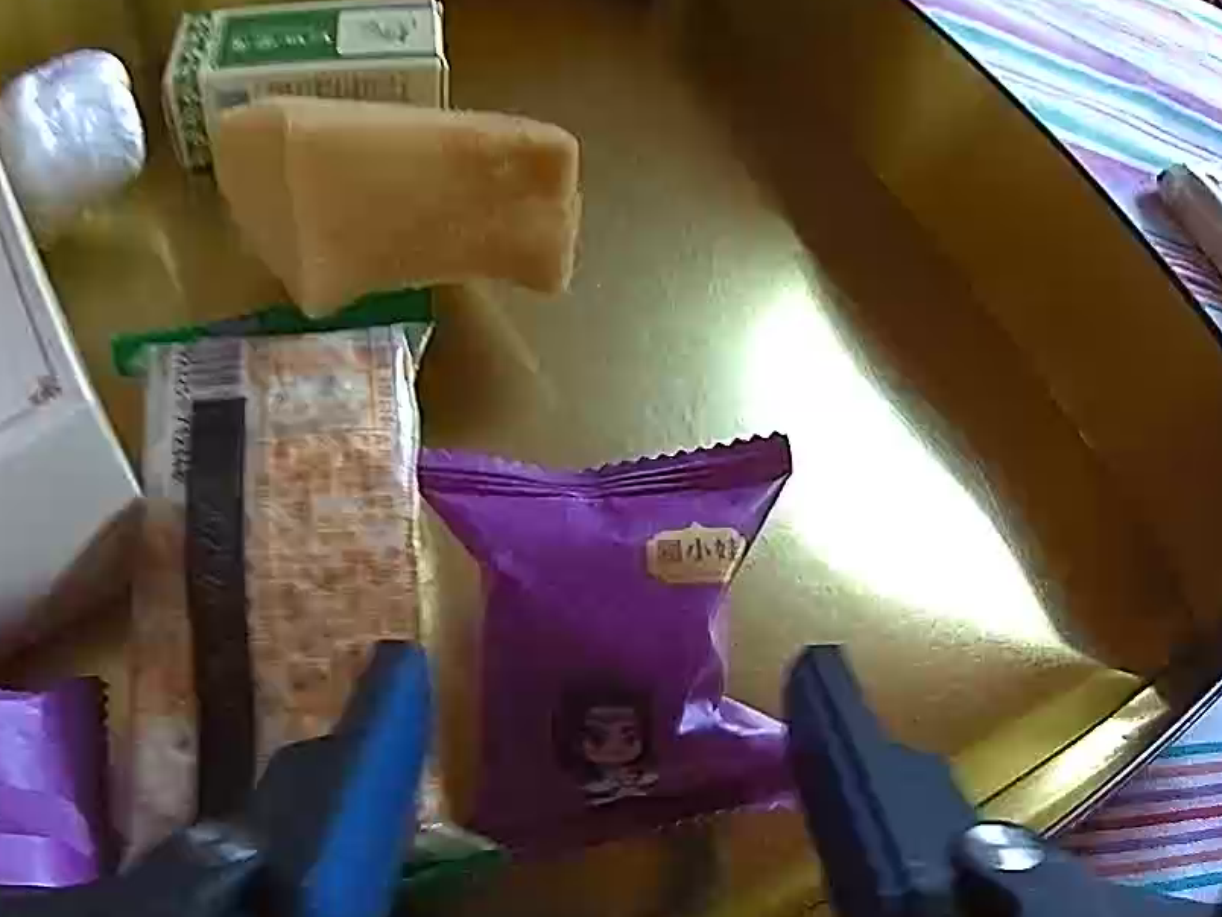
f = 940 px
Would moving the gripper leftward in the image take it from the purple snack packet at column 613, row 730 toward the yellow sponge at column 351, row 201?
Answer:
Yes
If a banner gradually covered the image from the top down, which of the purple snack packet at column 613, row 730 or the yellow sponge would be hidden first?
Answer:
The yellow sponge
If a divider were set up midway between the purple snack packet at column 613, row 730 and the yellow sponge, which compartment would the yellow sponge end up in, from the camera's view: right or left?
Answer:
Left
